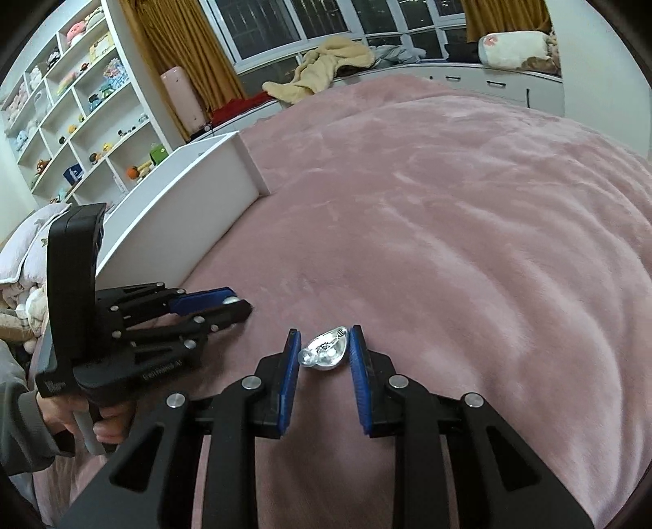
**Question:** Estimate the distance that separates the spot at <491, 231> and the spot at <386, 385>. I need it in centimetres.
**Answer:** 13.9cm

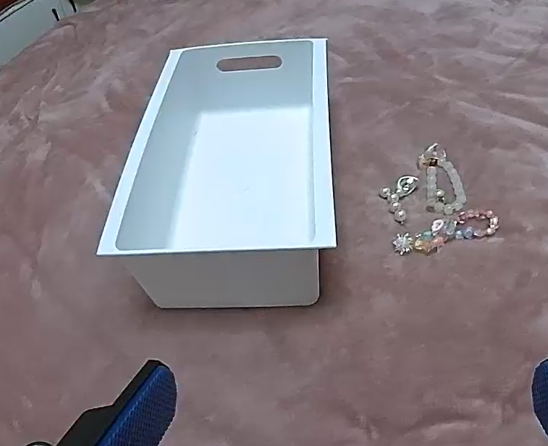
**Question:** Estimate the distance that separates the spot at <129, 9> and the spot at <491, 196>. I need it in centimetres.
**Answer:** 97.1cm

